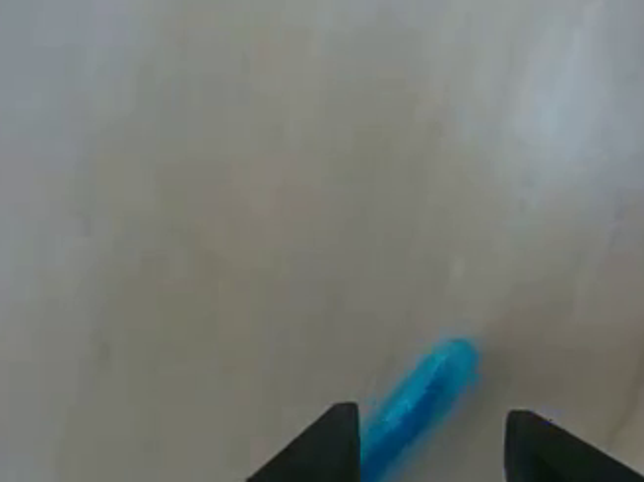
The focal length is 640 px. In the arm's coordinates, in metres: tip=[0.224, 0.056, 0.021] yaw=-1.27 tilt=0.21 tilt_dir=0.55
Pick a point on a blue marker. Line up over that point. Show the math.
Blue marker: at (406, 416)
Where the gripper would land: (437, 410)
Error right in the picture ≈ -0.006 m
Error up in the picture ≈ -0.001 m
Picture right, in the arm's axes = (cos(yaw), sin(yaw)) = (cos(-1.27), sin(-1.27)) = (0.296, -0.955)
Picture up, in the arm's axes = (-sin(yaw), cos(yaw)) = (0.955, 0.296)
Move = error right × picture right + error up × picture up = -0.006 × (0.296, -0.955) + (-0.001) × (0.955, 0.296) = (-0.003, 0.005) m
Goal = tip + move = (0.224, 0.056) + (-0.003, 0.005) = (0.221, 0.061) m
Distance to move = √((-0.003)² + 0.005²) = 0.006 m
Lined up already (within 0.02 m)? 0.006 < 0.02, so yes
